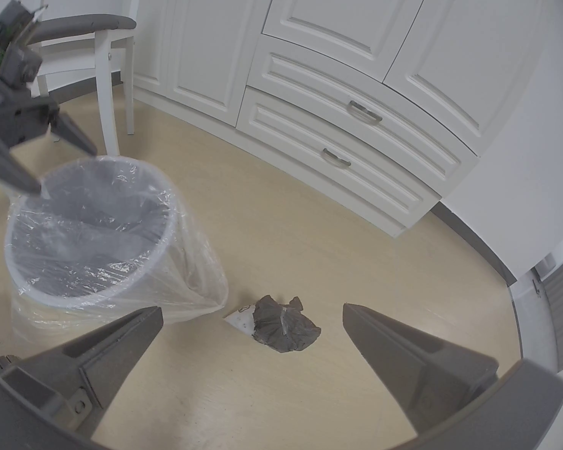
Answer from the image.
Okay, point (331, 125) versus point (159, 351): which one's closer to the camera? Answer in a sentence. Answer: The nearer to the camera, of point (331, 125) and point (159, 351), is point (159, 351).
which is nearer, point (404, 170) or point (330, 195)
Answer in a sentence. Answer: Comparing point (404, 170) and point (330, 195), the smaller distance from the camera belongs to point (404, 170).
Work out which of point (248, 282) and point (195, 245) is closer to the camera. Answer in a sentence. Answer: In the comparison between point (248, 282) and point (195, 245), the closer to the camera is point (195, 245).
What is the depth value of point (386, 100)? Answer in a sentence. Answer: From the viewpoint of this photo, point (386, 100) is 48.6 cm away.
